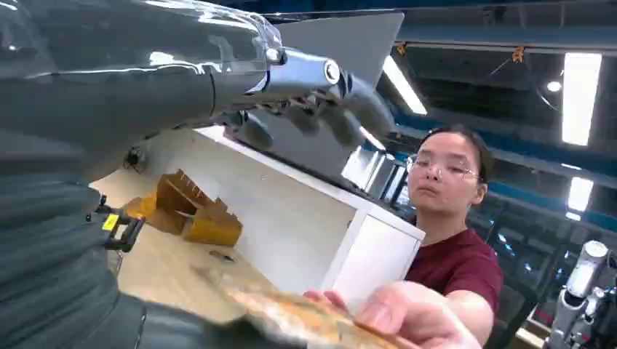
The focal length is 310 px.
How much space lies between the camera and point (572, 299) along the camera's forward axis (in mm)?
1422

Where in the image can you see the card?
[291, 315]

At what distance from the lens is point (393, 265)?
51.1cm

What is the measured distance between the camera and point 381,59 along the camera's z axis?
1.544ft
